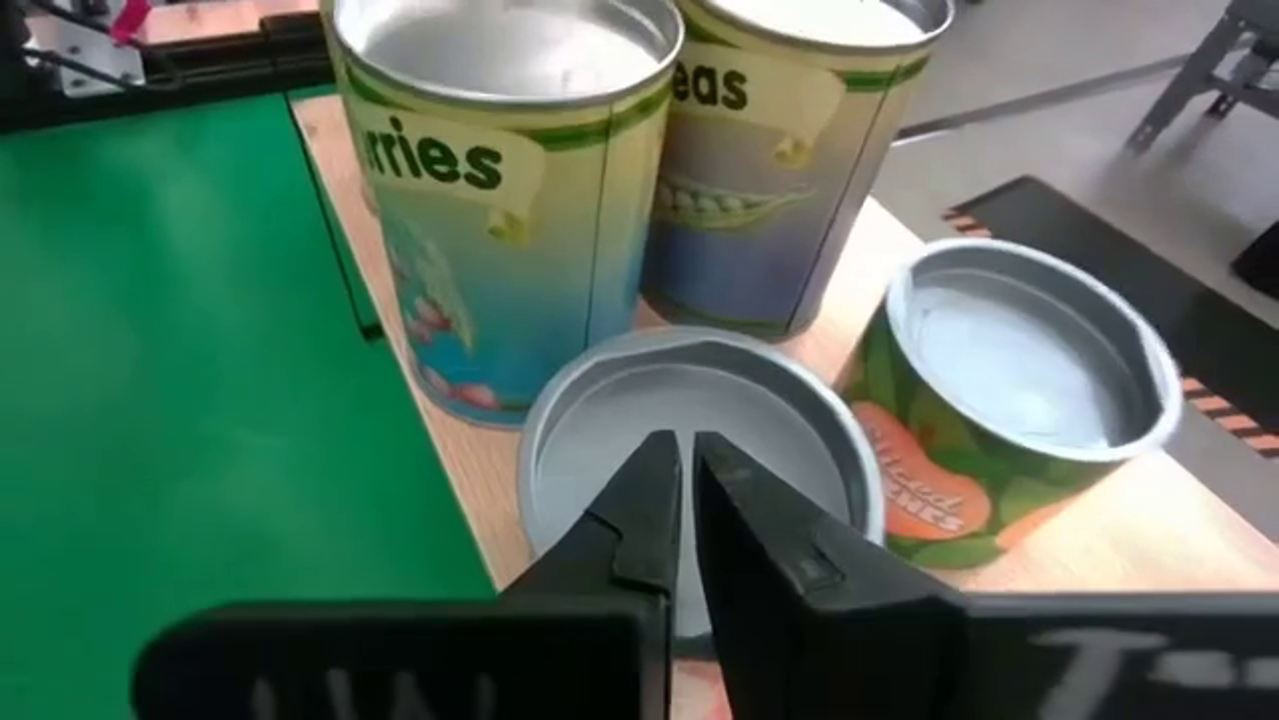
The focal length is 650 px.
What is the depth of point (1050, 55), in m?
2.828
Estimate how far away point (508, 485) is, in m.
0.184
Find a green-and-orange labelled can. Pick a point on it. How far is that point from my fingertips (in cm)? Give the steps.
Where the fingertips would meet: at (701, 467), depth ≈ 10.9 cm
Green-and-orange labelled can: at (1010, 387), depth ≈ 14.2 cm
Forward = object depth - fingertip depth = 14.2 - 10.9 = 3.3 cm
Right of the fingertips ≈ 7.1 cm
Down from the fingertips ≈ -1.2 cm
Total distance = √(forward² + right² + down²) = √(3.3² + 7.1² + (-1.2)²) = 7.9 cm
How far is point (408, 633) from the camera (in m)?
0.035
